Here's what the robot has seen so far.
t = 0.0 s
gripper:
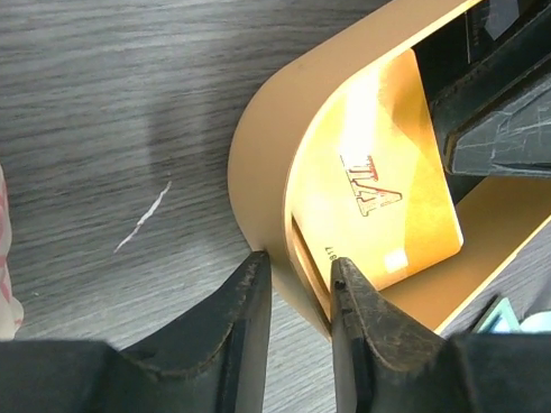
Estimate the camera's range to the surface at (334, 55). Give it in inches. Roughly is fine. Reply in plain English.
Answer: The z-distance from the camera to the surface at (334, 55) is 5in.
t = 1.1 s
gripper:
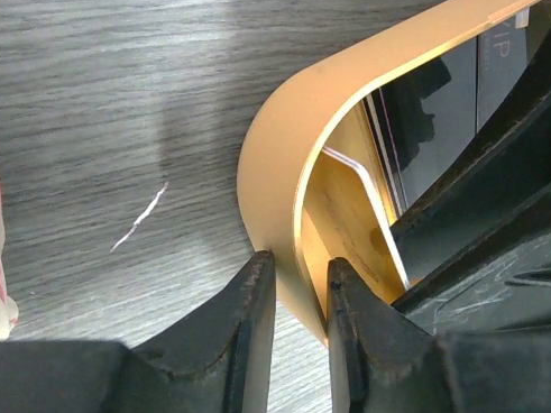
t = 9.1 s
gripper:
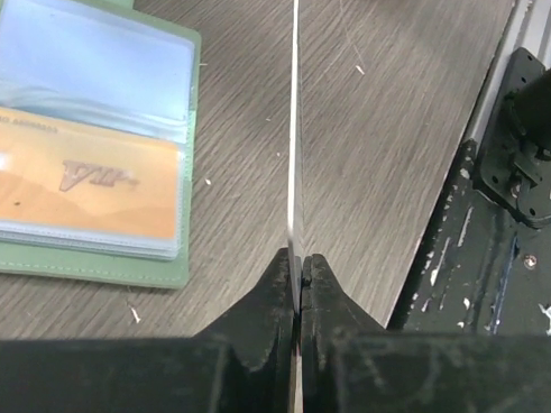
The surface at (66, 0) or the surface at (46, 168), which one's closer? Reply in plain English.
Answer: Out of the surface at (46, 168) and the surface at (66, 0), closest to the camera is the surface at (46, 168).
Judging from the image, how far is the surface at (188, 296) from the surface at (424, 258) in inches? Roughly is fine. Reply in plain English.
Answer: The direct distance between the surface at (188, 296) and the surface at (424, 258) works out to 6in.
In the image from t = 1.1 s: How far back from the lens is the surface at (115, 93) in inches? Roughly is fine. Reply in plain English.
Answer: The surface at (115, 93) lies at roughly 5in from the camera.
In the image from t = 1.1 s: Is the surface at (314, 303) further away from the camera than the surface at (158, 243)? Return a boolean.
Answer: false
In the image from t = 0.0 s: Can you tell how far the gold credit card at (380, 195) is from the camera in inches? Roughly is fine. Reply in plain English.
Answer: The gold credit card at (380, 195) has a depth from the camera of 6in.
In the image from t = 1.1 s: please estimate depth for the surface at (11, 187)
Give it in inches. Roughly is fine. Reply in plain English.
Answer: The distance between the camera and the surface at (11, 187) comes out to 5in.
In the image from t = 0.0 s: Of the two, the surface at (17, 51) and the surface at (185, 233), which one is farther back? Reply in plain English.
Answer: Between the surface at (17, 51) and the surface at (185, 233), the object deeper in the scene is the surface at (185, 233).
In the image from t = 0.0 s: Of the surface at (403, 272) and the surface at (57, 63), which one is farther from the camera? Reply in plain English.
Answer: Depth comparison of the surface at (57, 63) and the surface at (403, 272): the farther is the surface at (403, 272).
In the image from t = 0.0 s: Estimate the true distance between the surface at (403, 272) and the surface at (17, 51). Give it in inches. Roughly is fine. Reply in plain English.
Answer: In the real scene, the surface at (403, 272) and the surface at (17, 51) are separated by 6in, point to point.
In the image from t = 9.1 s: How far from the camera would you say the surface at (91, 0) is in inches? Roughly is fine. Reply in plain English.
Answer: The surface at (91, 0) lies at roughly 11in from the camera.
